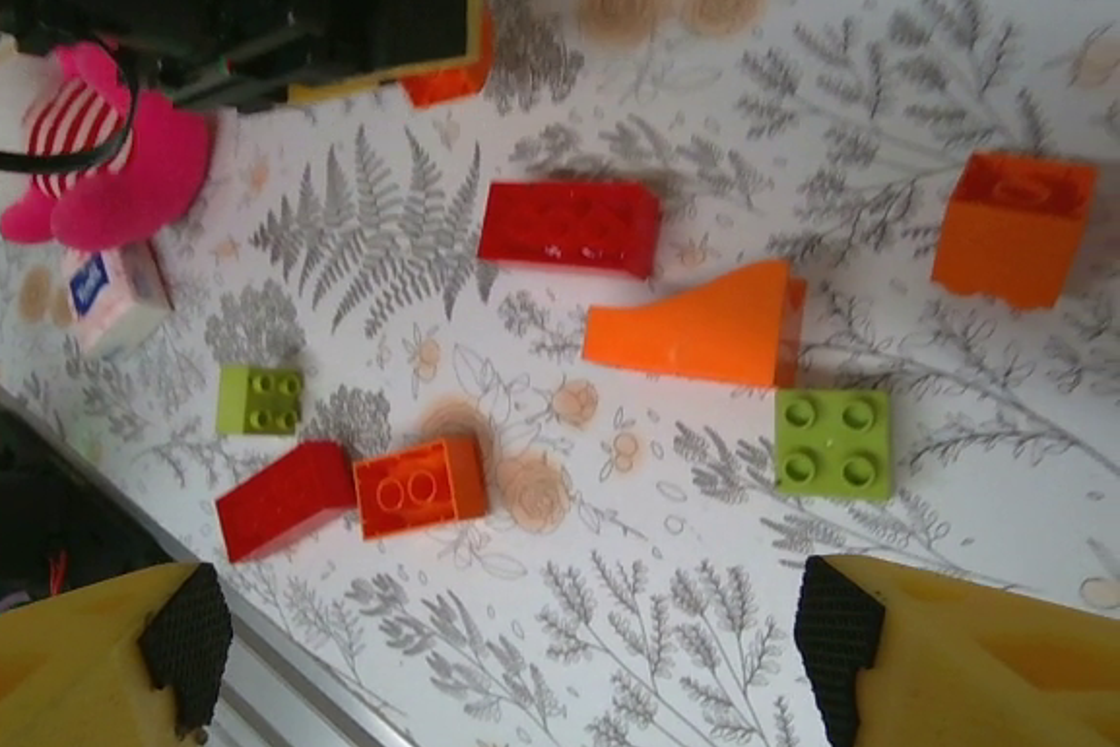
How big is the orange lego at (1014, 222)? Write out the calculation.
Physical span ~ 4.1 cm
Edges: (996, 295), (1030, 158)
Span in pixels = sqrt((1030 - 996)**2 + (295 - 158)**2) = 141 px
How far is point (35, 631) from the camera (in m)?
0.07
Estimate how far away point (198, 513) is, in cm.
38.8
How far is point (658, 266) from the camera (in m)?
0.28
